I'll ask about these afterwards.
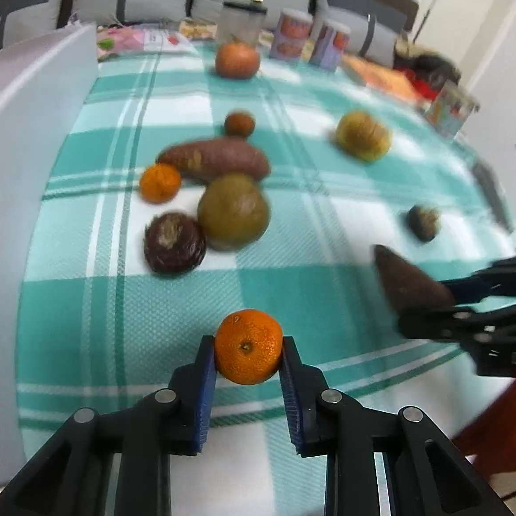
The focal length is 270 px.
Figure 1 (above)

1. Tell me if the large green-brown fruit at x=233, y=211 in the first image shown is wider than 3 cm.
Yes.
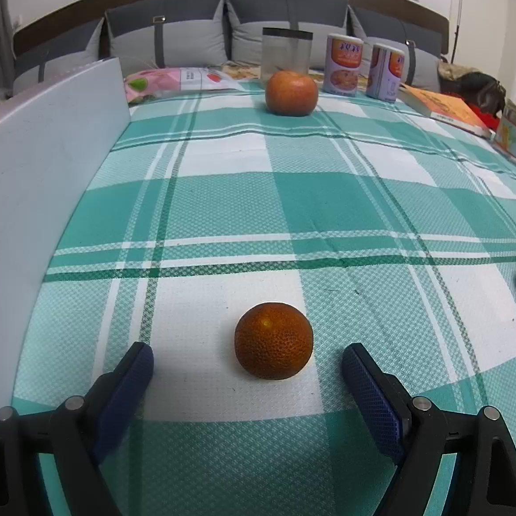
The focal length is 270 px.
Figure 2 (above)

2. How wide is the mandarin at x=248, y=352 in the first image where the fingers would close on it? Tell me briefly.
In reality, the mandarin at x=248, y=352 in the first image is 2.7 cm wide.
